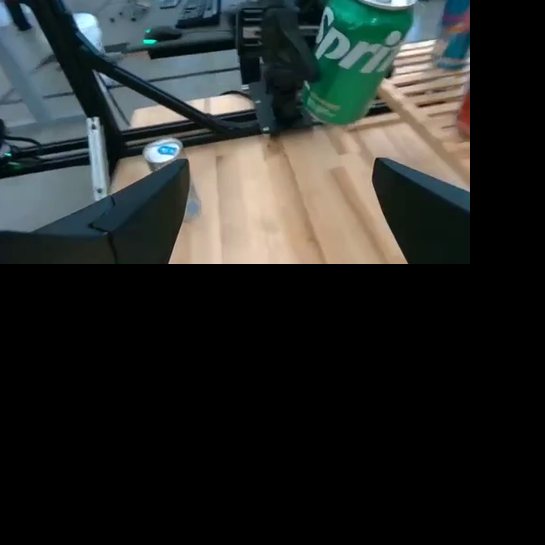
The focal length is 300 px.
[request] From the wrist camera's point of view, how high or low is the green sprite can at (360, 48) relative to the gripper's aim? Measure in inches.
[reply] Just 1.1in up.
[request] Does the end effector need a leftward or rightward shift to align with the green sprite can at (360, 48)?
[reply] Should be right.
